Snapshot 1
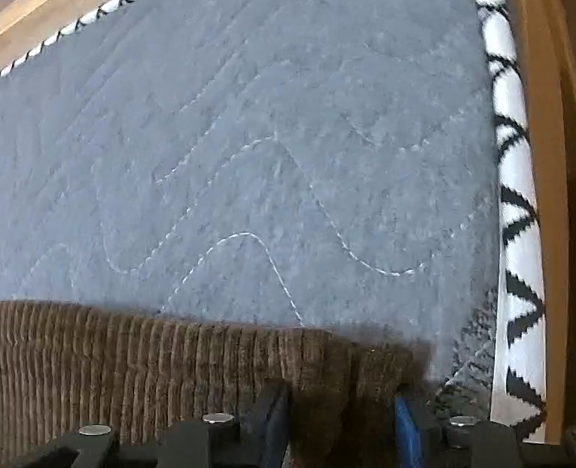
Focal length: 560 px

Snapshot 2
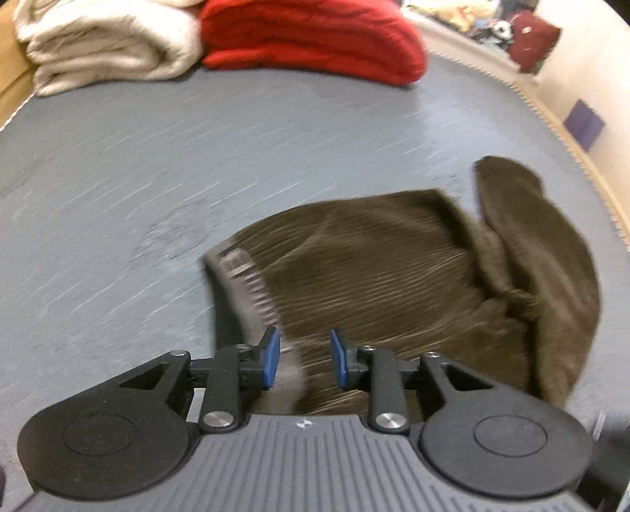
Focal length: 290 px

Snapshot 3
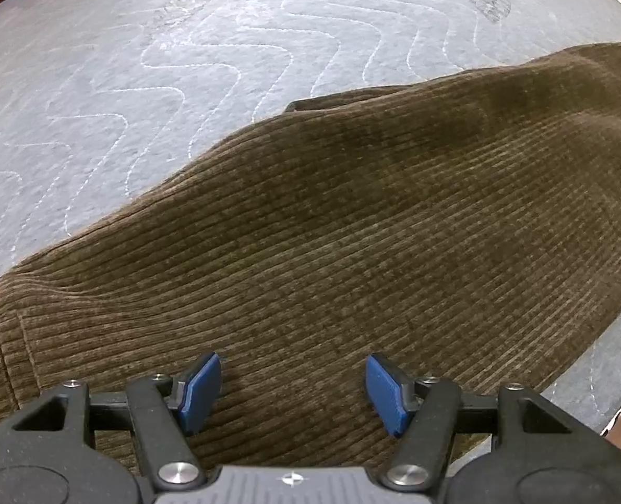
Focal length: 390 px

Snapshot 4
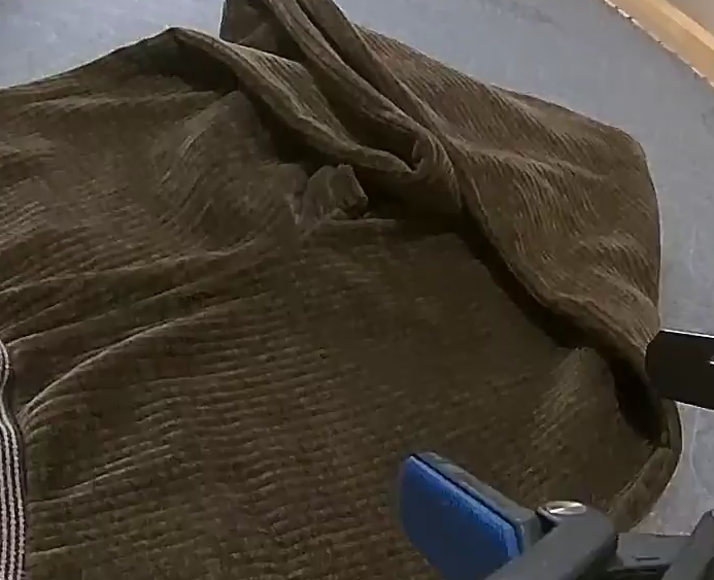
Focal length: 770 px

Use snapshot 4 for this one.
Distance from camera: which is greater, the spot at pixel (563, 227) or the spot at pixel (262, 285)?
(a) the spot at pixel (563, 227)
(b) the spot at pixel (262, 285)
(a) the spot at pixel (563, 227)
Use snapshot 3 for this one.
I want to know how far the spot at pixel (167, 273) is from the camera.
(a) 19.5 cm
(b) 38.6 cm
(a) 19.5 cm
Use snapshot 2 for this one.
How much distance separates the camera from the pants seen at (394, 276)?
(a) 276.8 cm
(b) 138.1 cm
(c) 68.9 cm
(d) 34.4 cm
(d) 34.4 cm
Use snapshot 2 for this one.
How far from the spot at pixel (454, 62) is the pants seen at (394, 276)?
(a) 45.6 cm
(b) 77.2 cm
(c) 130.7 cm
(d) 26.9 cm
(c) 130.7 cm
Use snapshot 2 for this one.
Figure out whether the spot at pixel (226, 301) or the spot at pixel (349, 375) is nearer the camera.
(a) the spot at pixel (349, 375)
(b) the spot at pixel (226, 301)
(a) the spot at pixel (349, 375)
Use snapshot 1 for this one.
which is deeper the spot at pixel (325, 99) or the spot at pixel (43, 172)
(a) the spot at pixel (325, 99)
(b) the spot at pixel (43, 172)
(b) the spot at pixel (43, 172)
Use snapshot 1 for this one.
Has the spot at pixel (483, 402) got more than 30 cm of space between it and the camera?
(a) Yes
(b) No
(b) No
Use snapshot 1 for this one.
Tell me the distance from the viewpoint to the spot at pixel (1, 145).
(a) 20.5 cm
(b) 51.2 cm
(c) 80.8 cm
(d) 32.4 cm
(b) 51.2 cm
